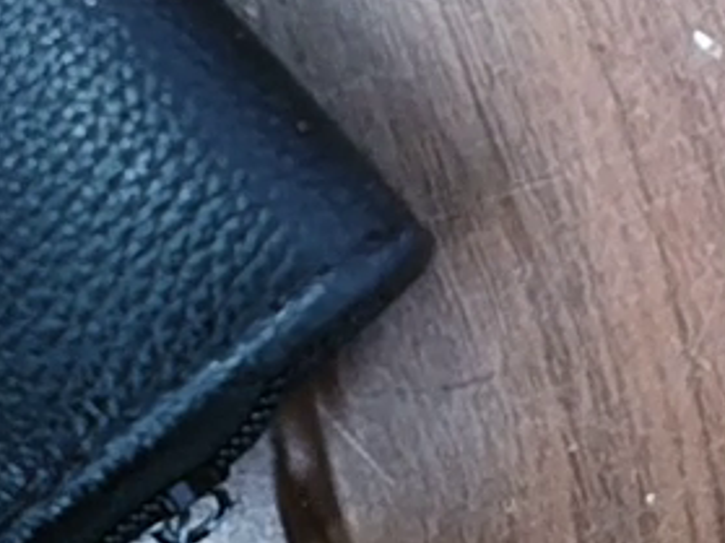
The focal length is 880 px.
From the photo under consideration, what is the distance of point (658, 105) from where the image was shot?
0.093m

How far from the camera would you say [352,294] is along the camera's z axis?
0.249 ft

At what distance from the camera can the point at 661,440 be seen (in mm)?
94

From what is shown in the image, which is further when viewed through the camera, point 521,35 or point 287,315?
point 521,35

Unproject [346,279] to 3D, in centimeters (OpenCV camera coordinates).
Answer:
(-0.1, 0.1, 7.5)

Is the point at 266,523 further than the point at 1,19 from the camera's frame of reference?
Yes

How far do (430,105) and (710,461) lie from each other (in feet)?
0.167

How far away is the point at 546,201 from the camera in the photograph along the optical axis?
9.6 centimetres

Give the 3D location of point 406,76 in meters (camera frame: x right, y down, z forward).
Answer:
(0.005, -0.022, 0.098)

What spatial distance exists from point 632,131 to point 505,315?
0.081 ft

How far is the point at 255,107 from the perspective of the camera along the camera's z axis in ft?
0.260

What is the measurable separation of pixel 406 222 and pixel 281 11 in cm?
3.6

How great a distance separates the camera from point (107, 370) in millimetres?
75

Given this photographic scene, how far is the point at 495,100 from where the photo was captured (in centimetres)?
9.6

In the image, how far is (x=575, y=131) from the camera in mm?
95

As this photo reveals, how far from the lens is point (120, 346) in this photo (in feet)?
0.247

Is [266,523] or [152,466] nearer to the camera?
[152,466]

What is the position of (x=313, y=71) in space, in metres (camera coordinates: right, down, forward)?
(-0.005, -0.023, 0.100)

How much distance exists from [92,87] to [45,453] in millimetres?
34

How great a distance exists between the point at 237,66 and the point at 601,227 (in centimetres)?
4.3

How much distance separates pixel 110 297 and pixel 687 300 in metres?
0.061
